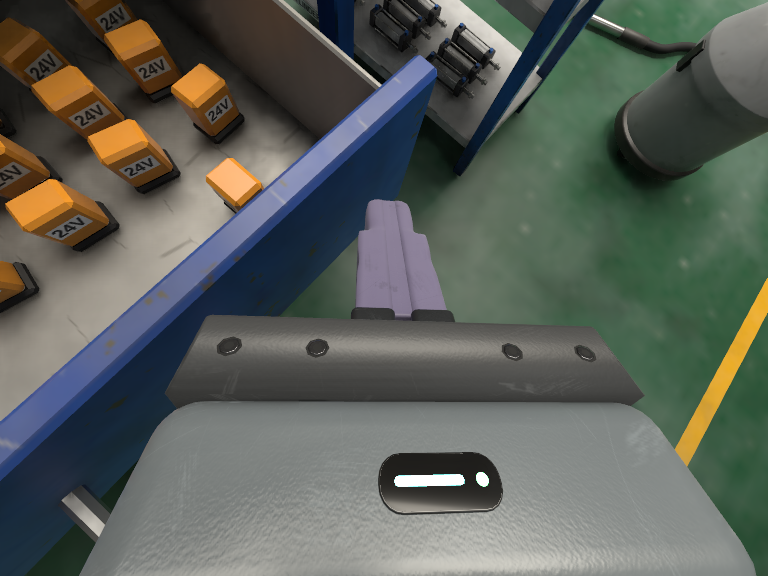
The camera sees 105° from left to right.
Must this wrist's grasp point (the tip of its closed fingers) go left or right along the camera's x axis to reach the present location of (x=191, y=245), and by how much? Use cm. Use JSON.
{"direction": "left", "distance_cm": 16.0}

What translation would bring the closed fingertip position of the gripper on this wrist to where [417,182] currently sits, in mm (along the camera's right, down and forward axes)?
(114, -329, 854)

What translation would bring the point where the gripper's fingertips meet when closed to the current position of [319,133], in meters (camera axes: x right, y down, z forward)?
(-0.059, -0.107, 0.113)

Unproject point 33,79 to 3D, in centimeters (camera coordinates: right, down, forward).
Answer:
(-26.9, -16.0, 22.5)

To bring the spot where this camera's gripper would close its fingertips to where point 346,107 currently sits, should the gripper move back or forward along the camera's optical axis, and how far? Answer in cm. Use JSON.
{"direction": "forward", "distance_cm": 5.5}

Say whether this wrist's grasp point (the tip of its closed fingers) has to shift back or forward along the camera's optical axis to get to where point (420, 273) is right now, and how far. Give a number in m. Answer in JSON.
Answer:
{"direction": "back", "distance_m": 0.051}

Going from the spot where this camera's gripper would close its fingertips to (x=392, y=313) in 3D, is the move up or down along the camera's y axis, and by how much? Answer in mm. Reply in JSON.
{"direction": "down", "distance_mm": 39}

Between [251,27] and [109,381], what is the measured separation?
244 millimetres

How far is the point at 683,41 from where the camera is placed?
4.159 feet

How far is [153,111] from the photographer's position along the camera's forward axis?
0.851ft

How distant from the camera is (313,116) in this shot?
24.7 cm

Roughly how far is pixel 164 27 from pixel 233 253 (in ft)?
1.016

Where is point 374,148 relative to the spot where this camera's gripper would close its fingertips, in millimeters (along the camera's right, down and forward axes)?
(-6, -42, 6)

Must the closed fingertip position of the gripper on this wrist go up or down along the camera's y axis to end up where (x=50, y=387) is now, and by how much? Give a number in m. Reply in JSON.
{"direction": "down", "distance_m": 0.068}

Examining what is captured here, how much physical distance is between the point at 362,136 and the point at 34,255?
0.279 m

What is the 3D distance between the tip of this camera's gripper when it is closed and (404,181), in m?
0.914

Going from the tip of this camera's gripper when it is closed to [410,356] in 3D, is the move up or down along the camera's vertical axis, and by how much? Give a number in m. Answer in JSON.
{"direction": "down", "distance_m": 0.047}

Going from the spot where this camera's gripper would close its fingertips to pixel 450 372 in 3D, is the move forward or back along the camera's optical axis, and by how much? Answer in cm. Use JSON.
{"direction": "back", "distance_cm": 8.9}

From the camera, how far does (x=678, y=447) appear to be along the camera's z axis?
0.941 m

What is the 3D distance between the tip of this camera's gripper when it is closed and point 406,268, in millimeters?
56
